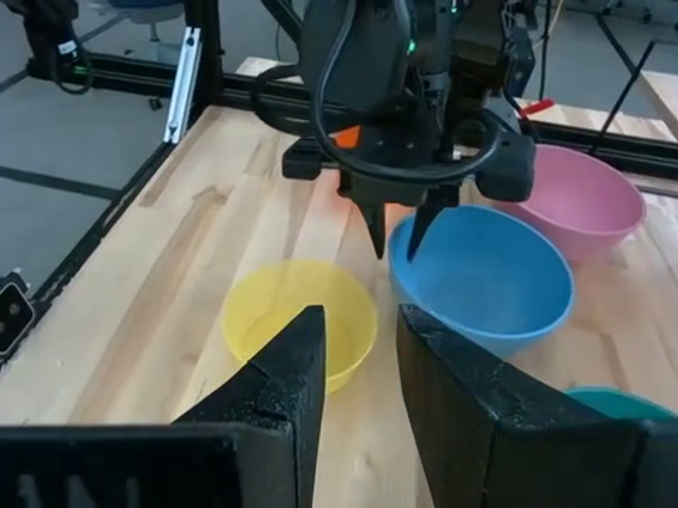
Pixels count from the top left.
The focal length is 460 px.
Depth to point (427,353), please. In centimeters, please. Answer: 8.4
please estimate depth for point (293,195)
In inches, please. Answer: 20.7
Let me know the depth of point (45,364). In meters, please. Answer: 0.343
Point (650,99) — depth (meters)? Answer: 0.481
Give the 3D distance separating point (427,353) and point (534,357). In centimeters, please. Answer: 35.6
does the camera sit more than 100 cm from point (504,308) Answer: Nope.
